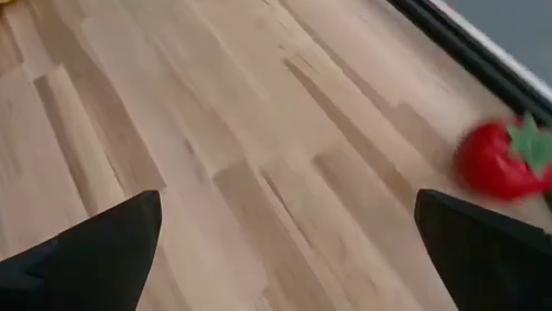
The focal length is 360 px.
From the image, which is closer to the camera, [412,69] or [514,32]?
[412,69]

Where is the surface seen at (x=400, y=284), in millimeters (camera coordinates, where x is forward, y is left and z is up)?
(308, -105, -109)

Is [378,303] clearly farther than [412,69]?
No

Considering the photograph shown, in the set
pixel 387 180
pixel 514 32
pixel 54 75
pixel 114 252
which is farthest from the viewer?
pixel 514 32

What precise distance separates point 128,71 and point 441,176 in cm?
36.4

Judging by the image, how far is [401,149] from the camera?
0.35 meters

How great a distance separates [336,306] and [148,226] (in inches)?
10.01

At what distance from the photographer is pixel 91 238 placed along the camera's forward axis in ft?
0.24

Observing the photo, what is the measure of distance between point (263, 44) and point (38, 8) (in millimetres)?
341

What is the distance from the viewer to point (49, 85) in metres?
0.43

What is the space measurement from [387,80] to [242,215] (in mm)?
203

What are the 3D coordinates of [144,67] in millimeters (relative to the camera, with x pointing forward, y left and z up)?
(420, 159, 107)

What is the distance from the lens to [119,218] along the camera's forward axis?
0.273ft

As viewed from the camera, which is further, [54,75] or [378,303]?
[54,75]

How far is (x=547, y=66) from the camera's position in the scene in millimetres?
1251

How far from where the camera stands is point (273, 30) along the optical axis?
41.3 centimetres

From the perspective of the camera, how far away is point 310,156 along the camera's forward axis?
0.36 metres

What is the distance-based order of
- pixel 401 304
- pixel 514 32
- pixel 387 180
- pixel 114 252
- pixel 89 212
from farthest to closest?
1. pixel 514 32
2. pixel 89 212
3. pixel 387 180
4. pixel 401 304
5. pixel 114 252

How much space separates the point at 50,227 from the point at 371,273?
1.068 feet

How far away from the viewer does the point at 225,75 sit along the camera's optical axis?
1.316 ft

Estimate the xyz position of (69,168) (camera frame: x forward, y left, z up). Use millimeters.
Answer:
(387, 231, -14)

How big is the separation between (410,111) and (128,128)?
11.95 inches

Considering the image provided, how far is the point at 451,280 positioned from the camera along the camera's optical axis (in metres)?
0.09
